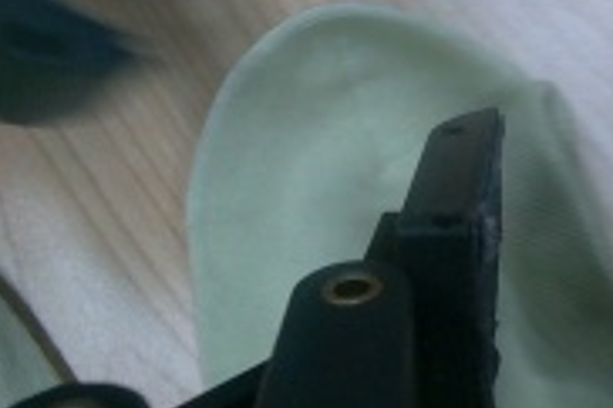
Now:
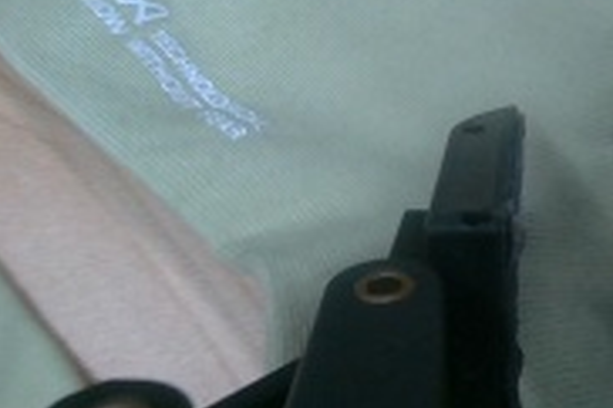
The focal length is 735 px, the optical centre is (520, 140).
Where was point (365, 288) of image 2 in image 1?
on the gripper
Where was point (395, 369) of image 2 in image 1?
on the gripper
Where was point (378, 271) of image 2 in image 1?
on the gripper
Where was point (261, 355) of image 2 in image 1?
out of view
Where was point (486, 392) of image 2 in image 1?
on the gripper
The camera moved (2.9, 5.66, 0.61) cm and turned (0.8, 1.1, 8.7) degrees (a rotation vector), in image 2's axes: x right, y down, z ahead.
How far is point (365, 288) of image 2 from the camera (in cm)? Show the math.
Same point in image 1: it moves with the camera, so can't triangulate
Depth ≈ 7.0 cm
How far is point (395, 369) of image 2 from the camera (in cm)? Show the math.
Same point in image 1: it moves with the camera, so can't triangulate
Depth ≈ 5.9 cm
